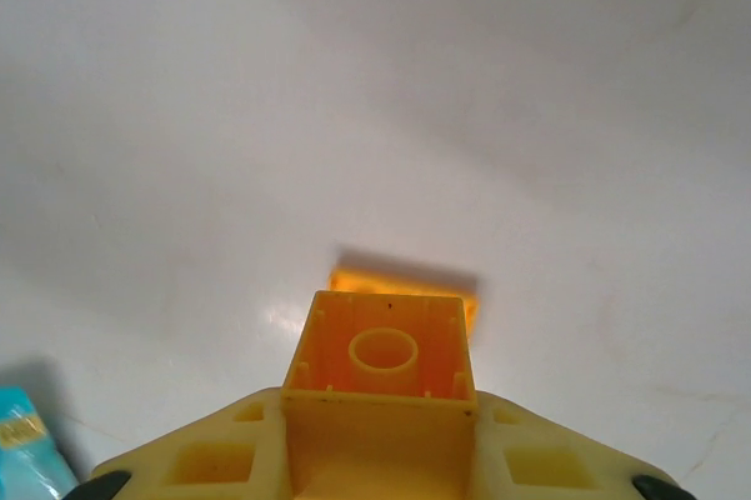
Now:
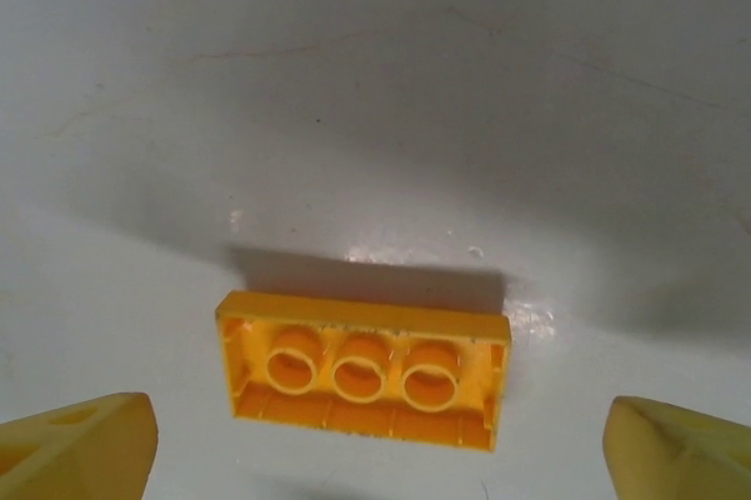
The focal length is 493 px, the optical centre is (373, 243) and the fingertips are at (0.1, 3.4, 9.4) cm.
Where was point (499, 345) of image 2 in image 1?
[471, 307]
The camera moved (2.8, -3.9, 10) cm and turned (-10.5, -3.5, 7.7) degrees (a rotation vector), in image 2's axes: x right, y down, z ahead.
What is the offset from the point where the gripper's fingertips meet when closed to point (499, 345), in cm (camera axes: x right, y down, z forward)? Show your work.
Same point in image 1: (471, 307)
Lens distortion: small
With the camera's turn undone = (471, 307) rotated by (10.5, 3.5, -7.7) degrees = (504, 201)
Parallax in y = 201 - 345 = -144 px
Pixels from centre = 201 - 243 = -42 px
Depth = (focal length · move down - pixels from centre · move ahead) / parallax = (493 · (-3.9) - (-42) · 10) / (-144) = (-1922.7 - (-420)) / (-144) = -1502.7 / (-144) = 10.4 cm
Right of the camera = (x - centre x) · depth / focal length = (499 - 373) · 10.4 / 493 = 2.7 cm
Down from the camera = (y - centre y) · depth / focal length = (345 - 243) · 10.4 / 493 = 2.2 cm
Offset = (right, down, depth) - fingertips = (2.7, 2.2, 10.4) - (0.1, 3.4, 9.4) = (2.6, -1.2, 1.0) cm
Between the fingers? maybe
